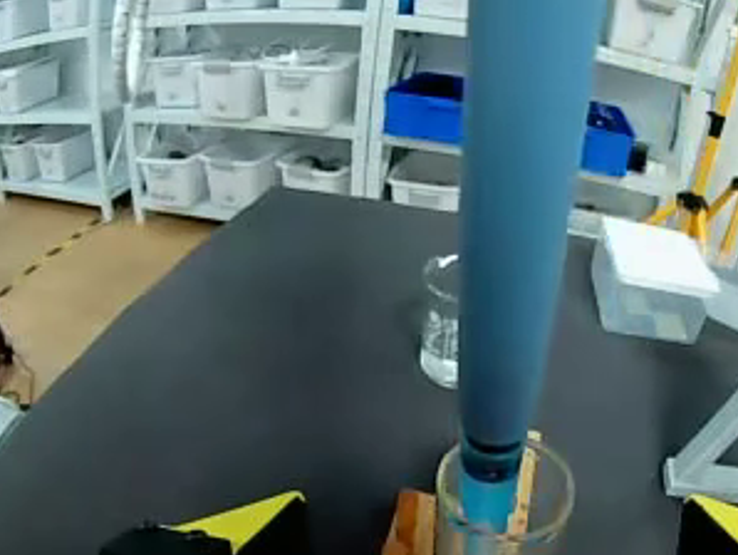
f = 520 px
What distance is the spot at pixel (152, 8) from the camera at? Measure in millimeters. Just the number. 1907
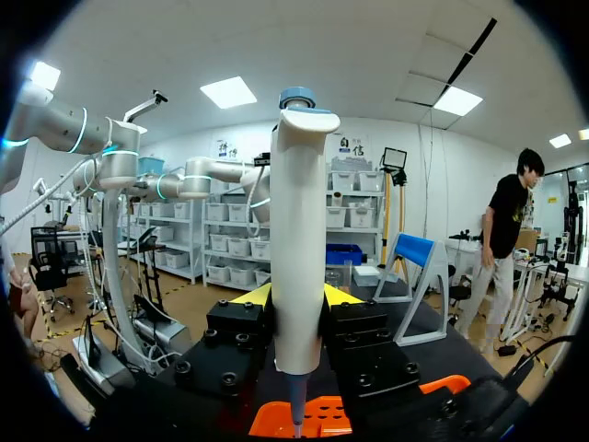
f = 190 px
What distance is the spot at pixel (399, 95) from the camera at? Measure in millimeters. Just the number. 1894
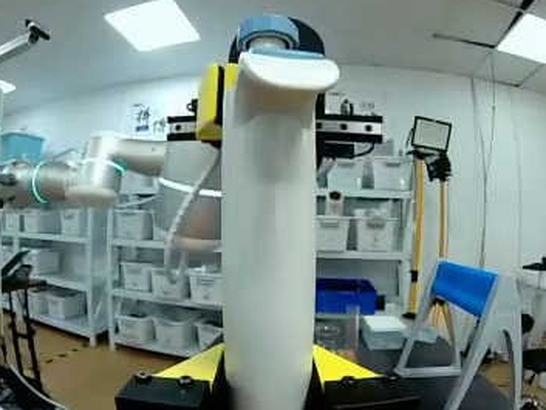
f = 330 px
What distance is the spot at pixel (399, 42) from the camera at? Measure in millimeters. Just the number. 2322
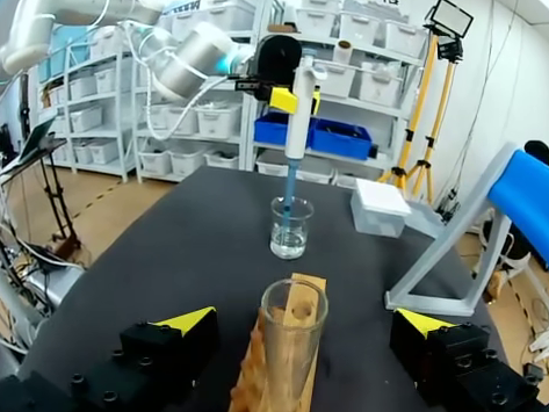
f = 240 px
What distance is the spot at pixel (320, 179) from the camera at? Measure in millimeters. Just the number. 1850
